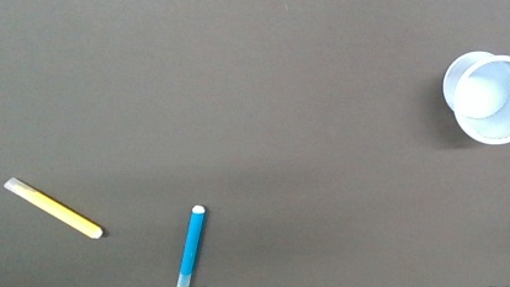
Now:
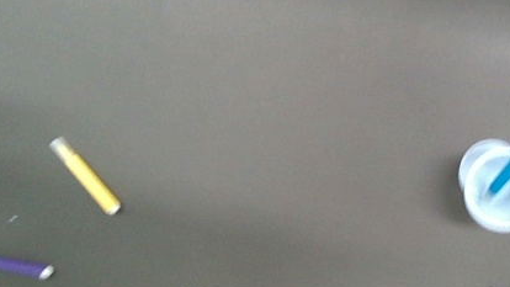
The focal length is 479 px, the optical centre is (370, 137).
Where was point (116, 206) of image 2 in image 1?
[99, 230]
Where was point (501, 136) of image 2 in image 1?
[480, 45]
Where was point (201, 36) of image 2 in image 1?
[124, 26]
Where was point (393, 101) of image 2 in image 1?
[354, 39]
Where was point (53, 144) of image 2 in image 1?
[7, 187]
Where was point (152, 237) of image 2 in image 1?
[146, 250]
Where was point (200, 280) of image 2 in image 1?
[210, 278]
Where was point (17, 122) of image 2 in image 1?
out of view
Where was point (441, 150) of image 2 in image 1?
[420, 77]
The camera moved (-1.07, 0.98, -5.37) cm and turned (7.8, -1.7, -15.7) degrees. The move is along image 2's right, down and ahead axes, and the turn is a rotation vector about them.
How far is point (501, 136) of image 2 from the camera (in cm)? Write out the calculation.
In image 1: (480, 45)
Lens distortion: small
Corrected for the turn = (480, 45) rotated by (-7.8, 1.7, 15.7) degrees = (505, 145)
Parallax in y = 145 - 136 = 9 px, too small to triangulate
Depth by eye ~ 61.0 cm
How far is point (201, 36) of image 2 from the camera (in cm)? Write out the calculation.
In image 1: (124, 26)
Lens distortion: small
Corrected for the turn = (124, 26) rotated by (-7.8, 1.7, 15.7) degrees = (177, 36)
Parallax in x = 177 - 201 = -24 px
Pixels from centre = 177 - 370 = -193 px
Depth = (focal length * move right - pixels from centre * move ahead) / parallax = (479 * (-1.07) - (-193) * (-5.37)) / (-24) = (-512.53 - 1036.41) / (-24) = -1548.94 / (-24) = 64.5 cm
